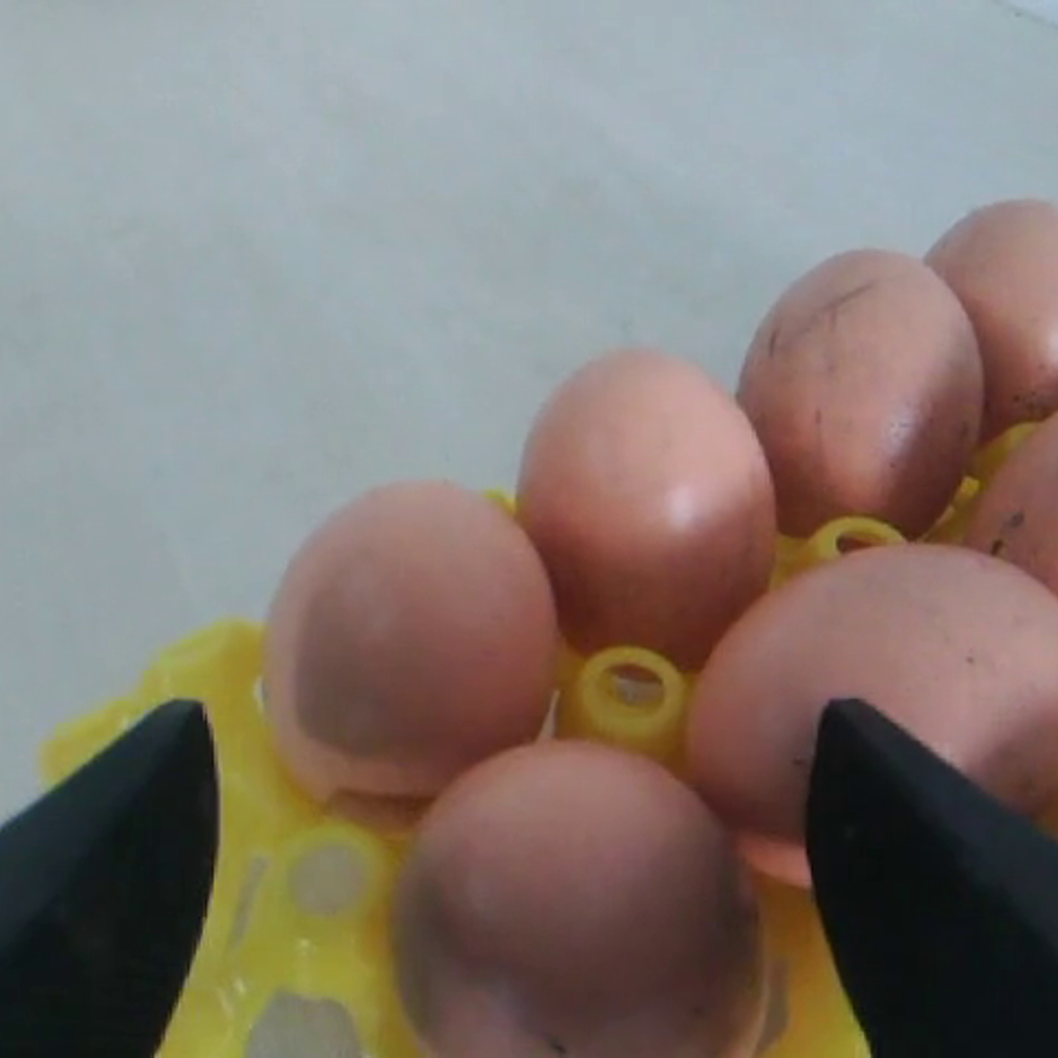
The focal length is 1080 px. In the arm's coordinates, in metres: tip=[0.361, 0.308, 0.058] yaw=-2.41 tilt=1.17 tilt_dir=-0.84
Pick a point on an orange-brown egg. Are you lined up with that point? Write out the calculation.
Orange-brown egg: pixel (411, 627)
Going straight down, the gripper lands at: (522, 778)
Offset right in the image ≈ -0.015 m
Offset up in the image ≈ 0.025 m
Image right, in the arm's axes = (cos(yaw), sin(yaw)) = (cos(-2.41), sin(-2.41)) = (-0.744, -0.668)
Image up, in the arm's axes = (-sin(yaw), cos(yaw)) = (0.668, -0.744)
Move = offset right × image right + offset up × image up = -0.015 × (-0.744, -0.668) + 0.025 × (0.668, -0.744) = (0.028, -0.009) m
Target = tip + move = (0.361, 0.308) + (0.028, -0.009) = (0.389, 0.299) m
Distance to move = √(0.028² + (-0.009)²) = 0.029 m
Lined up (within 0.02 m)? 0.029 ≥ 0.02, so no
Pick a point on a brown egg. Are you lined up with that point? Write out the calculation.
Brown egg: pixel (862, 373)
Going straight down, the gripper lands at: (522, 778)
Offset right in the image ≈ 0.057 m
Offset up in the image ≈ 0.081 m
Image right, in the arm's axes = (cos(yaw), sin(yaw)) = (cos(-2.41), sin(-2.41)) = (-0.744, -0.668)
Image up, in the arm's axes = (-sin(yaw), cos(yaw)) = (0.668, -0.744)
Move = offset right × image right + offset up × image up = 0.057 × (-0.744, -0.668) + 0.081 × (0.668, -0.744) = (0.012, -0.098) m
Target = tip + move = (0.361, 0.308) + (0.012, -0.098) = (0.373, 0.210) m
Distance to move = √(0.012² + (-0.098)²) = 0.099 m
Lined up (within 0.02 m)? 0.099 ≥ 0.02, so no
